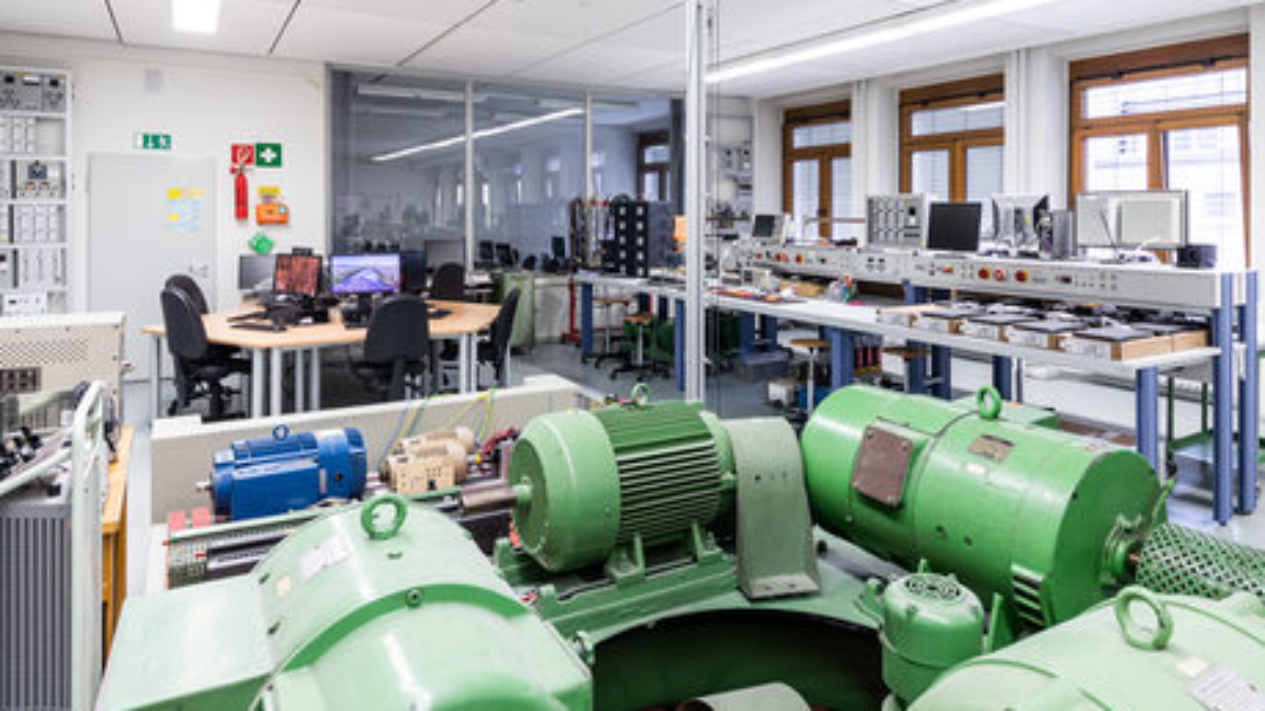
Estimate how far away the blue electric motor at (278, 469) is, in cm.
223.9
